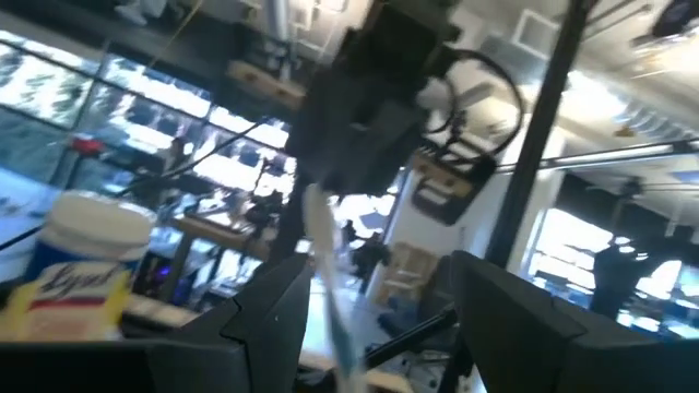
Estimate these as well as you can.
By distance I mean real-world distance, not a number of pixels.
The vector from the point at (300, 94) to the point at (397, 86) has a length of 6 centimetres.
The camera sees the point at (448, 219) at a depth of 25 centimetres.
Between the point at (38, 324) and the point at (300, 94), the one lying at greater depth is the point at (38, 324).
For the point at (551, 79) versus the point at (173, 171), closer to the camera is the point at (551, 79).
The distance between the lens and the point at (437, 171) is 23 centimetres.
